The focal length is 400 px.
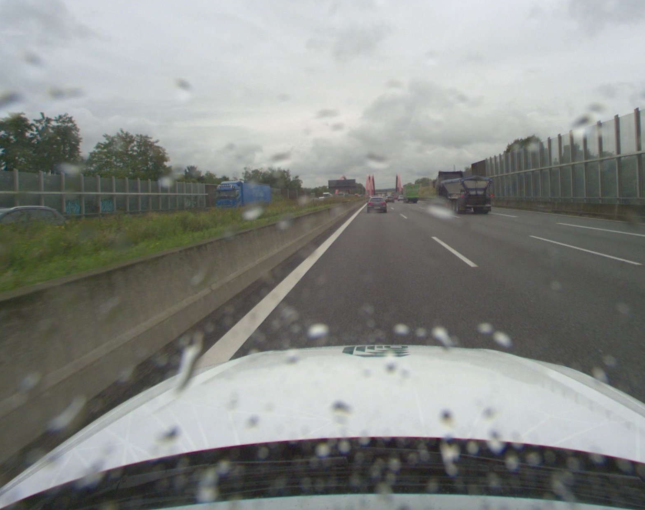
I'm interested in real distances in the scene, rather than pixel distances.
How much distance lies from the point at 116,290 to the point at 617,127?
95.3ft

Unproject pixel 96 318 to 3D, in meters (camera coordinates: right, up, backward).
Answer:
(-1.85, -0.49, -3.72)

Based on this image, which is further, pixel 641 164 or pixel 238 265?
pixel 641 164

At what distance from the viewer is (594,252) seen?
9.40 m

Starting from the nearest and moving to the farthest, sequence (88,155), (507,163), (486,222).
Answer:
(486,222)
(507,163)
(88,155)

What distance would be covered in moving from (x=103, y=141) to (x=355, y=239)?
174 ft

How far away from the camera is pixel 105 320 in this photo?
3803mm

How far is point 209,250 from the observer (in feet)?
19.7

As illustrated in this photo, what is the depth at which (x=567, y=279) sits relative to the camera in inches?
260

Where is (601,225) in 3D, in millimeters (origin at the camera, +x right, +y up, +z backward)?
(12854, 1276, -17032)

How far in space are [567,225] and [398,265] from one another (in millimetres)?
13416

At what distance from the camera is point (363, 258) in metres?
9.77

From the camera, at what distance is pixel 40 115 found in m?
53.8

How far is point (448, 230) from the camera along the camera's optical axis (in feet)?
52.1

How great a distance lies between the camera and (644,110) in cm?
2043

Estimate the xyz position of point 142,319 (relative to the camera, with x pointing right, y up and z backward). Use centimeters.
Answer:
(-174, -59, -432)

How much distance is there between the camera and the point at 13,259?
17.1ft

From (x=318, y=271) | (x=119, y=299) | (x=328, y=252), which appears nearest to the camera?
(x=119, y=299)

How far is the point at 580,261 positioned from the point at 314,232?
8.81 metres

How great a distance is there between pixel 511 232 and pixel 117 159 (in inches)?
2170

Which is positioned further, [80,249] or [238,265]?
[238,265]

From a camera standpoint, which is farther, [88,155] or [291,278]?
[88,155]

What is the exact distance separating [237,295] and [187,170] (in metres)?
79.4
